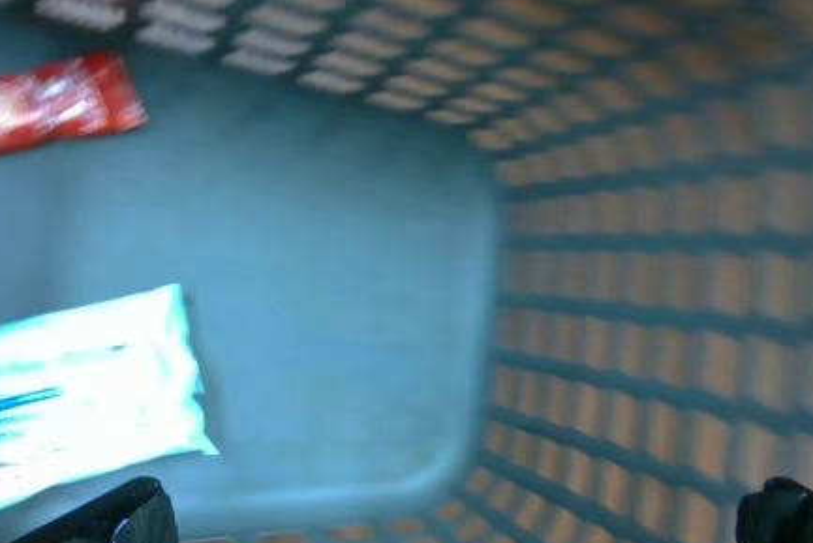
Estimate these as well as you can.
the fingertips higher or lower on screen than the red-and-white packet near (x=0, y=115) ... lower
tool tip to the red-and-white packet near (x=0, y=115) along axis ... 0.184 meters
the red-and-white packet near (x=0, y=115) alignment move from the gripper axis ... 0.192 meters to the left; 0.029 meters up
